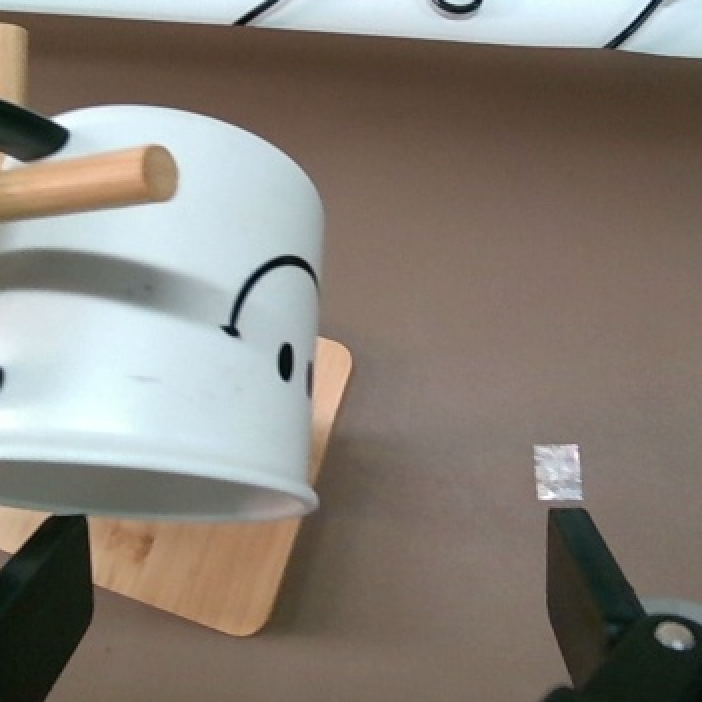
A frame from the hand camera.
**Question:** Along the gripper's forward direction, how far do the fingertips have left to the small pale scrap? Tell me briefly.
**Answer:** About 0.252 meters, forward only.

**Question:** What left/right and up/down correction puts the cup at x=123, y=367 dead ahead of the jaws? Tell me briefly.
**Answer:** Roughly 0.040 meters to the left and 0.036 meters up.

**Question:** For alignment with the small pale scrap, would you move the gripper left or right? Answer in a sentence.
**Answer:** Pretty sure it's right.

